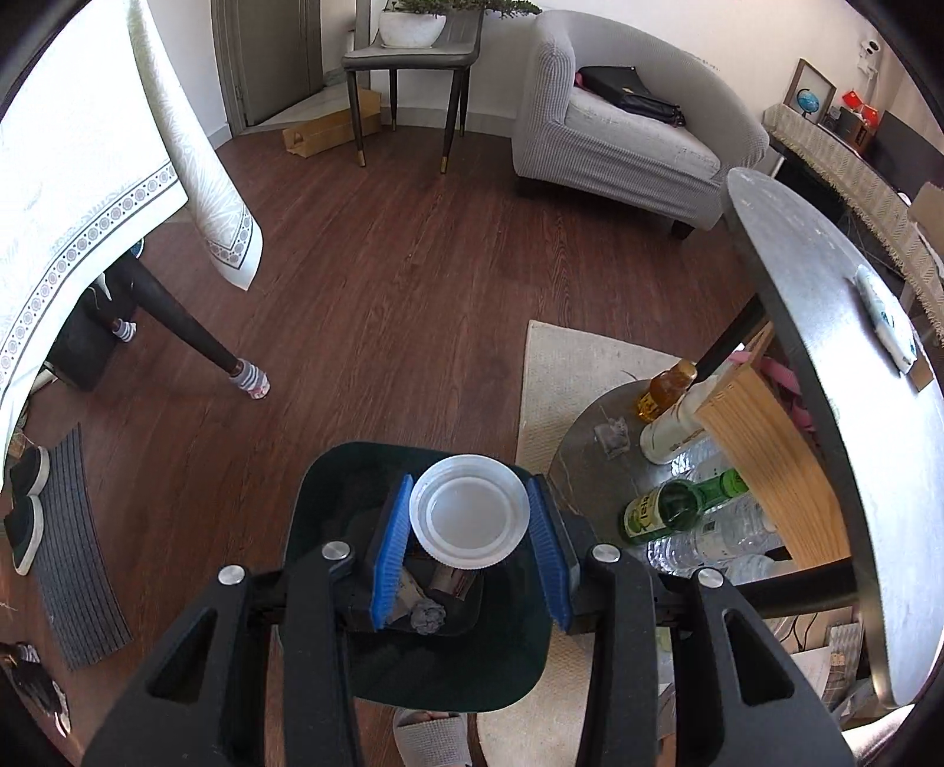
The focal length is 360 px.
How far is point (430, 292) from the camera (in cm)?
77.5
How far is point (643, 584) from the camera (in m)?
0.061
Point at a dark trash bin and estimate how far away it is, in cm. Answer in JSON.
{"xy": [413, 649], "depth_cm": 42.7}
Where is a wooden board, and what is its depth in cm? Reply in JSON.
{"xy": [767, 461], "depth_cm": 21.2}
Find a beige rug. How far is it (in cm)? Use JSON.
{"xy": [567, 366], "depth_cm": 70.8}
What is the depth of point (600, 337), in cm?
75.6
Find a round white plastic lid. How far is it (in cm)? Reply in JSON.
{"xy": [471, 512], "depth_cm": 12.3}
